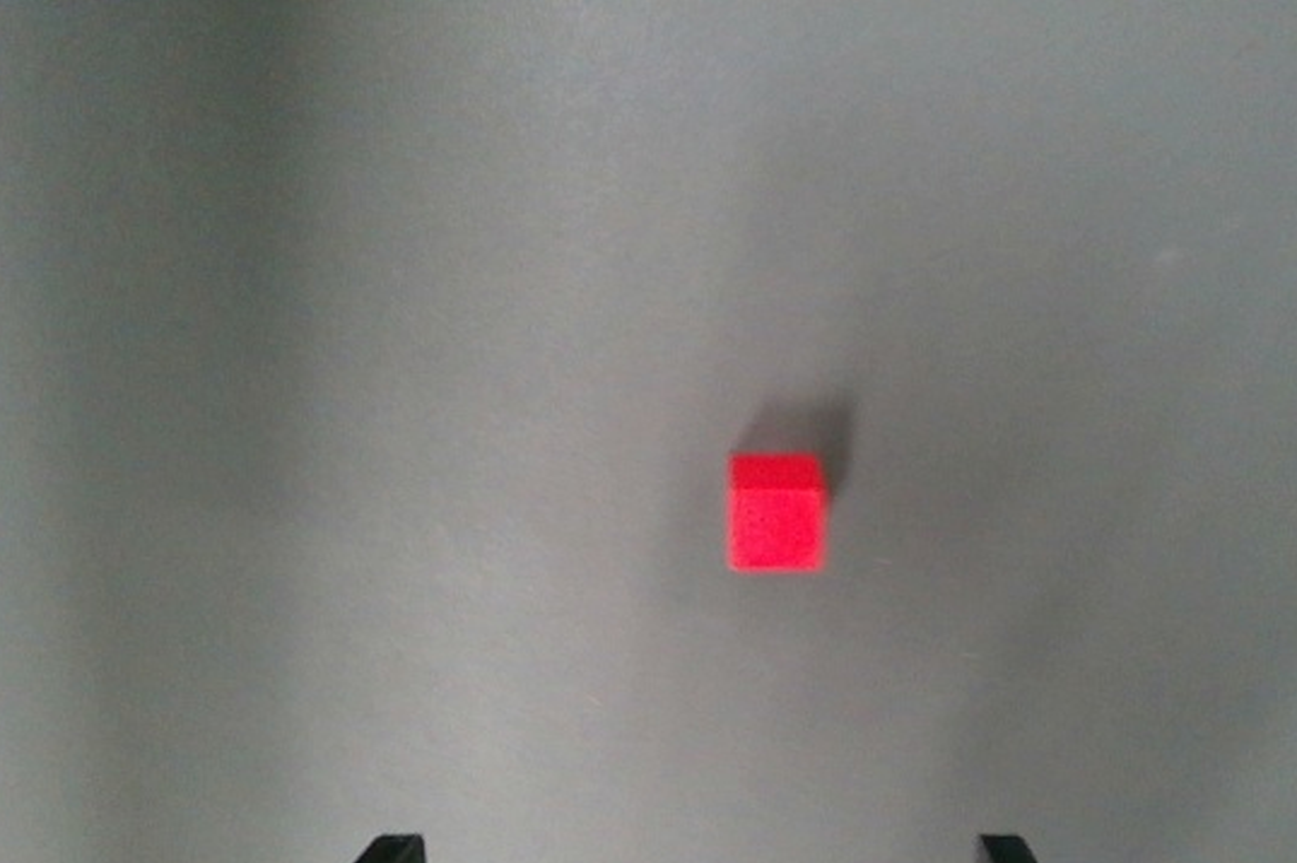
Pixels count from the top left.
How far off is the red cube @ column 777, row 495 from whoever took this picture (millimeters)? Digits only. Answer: 341
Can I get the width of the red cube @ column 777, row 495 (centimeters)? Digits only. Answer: 3.5
